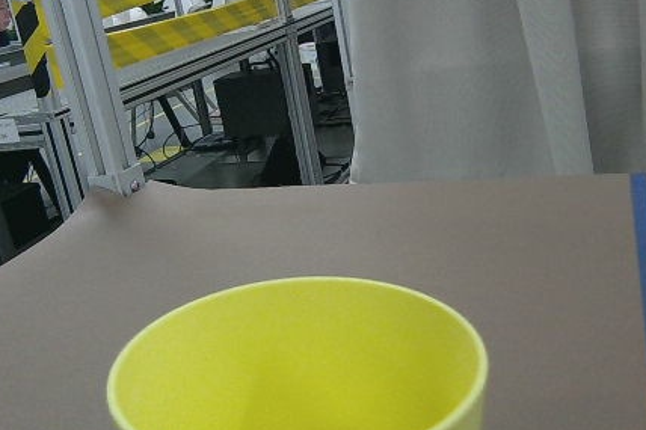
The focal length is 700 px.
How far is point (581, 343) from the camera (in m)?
0.29
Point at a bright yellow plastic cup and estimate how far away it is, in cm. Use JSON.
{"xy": [296, 387], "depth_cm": 18.5}
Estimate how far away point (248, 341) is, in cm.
18.2
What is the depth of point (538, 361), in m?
0.28
